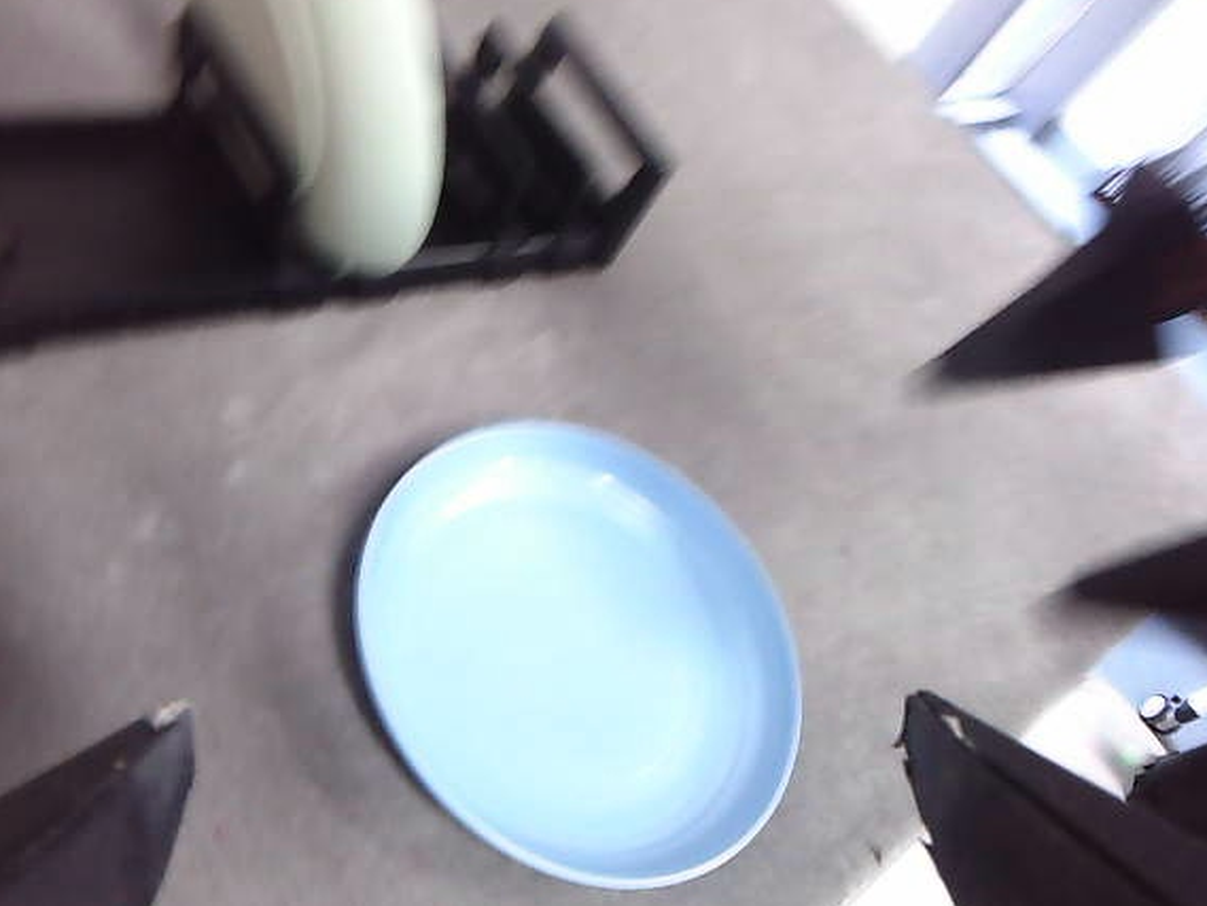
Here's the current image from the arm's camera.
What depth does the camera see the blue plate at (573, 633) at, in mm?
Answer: Depth: 413 mm.
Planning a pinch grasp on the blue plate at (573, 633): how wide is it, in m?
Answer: Something like 0.197 m.
